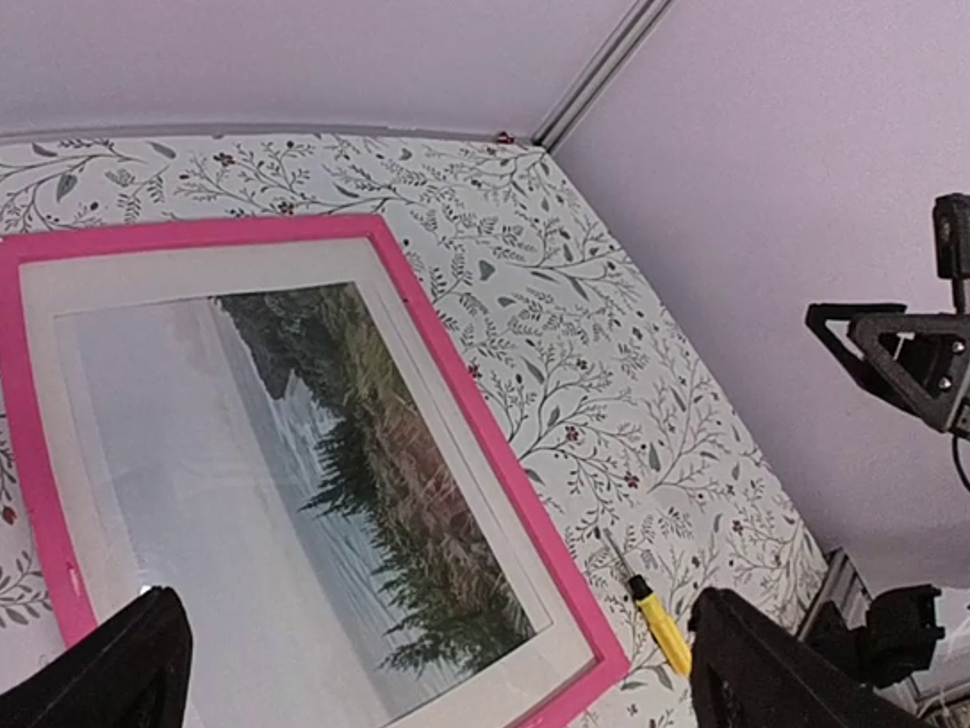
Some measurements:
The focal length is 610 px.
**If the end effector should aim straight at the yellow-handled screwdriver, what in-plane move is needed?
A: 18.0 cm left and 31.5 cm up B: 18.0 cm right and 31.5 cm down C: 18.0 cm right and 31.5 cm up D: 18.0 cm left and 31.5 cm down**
B

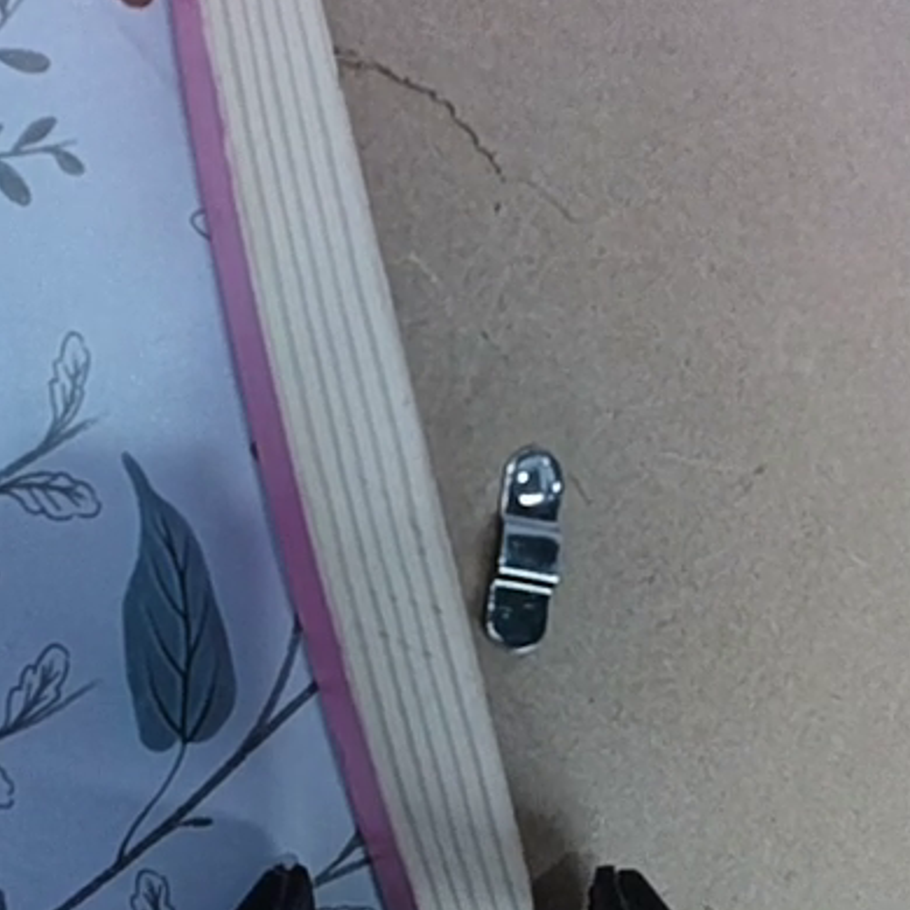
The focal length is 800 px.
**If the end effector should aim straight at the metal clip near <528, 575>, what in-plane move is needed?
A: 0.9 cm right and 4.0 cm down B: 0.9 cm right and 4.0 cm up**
B

